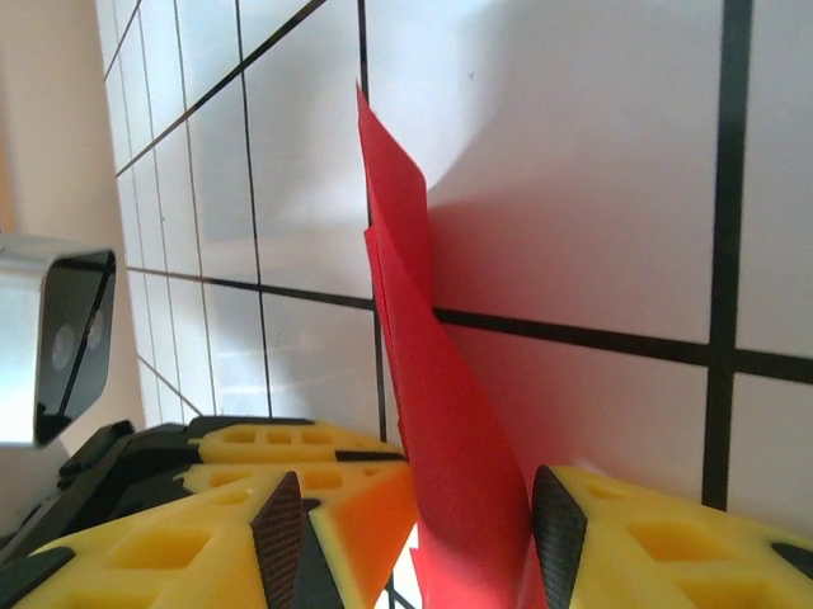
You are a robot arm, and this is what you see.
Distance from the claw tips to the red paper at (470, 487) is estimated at 10 mm.
